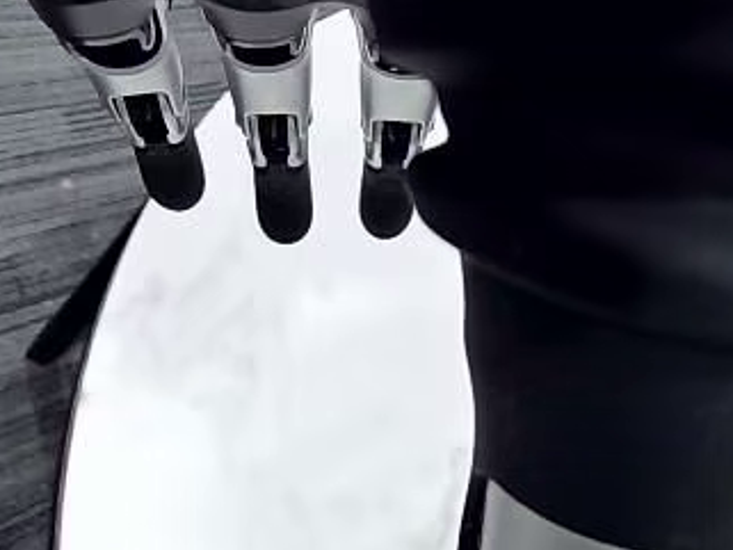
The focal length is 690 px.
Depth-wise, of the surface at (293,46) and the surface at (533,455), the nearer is the surface at (533,455).
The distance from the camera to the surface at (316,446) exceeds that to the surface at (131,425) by 4.6 cm.
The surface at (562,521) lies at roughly 6.3 cm from the camera.
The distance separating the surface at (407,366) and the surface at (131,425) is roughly 14.4 cm.
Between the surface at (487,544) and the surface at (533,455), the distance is 1.7 cm.
